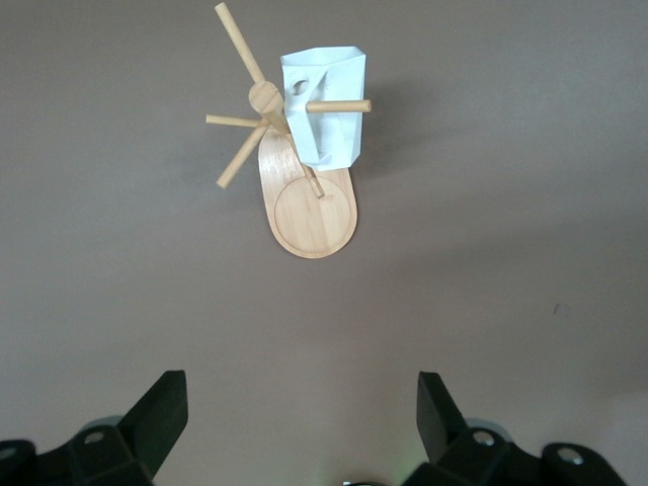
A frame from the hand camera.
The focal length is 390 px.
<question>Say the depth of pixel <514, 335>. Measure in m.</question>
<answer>About 0.646 metres.</answer>
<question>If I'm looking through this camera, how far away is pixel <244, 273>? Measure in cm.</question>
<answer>About 63.7 centimetres.</answer>
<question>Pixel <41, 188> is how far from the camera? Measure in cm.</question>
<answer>About 61.9 centimetres.</answer>
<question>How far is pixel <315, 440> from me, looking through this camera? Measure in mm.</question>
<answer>About 685 millimetres.</answer>
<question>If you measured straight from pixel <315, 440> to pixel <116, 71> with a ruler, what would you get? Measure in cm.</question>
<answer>About 68.2 centimetres.</answer>
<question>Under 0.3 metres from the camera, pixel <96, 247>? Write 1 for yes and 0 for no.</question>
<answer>0</answer>
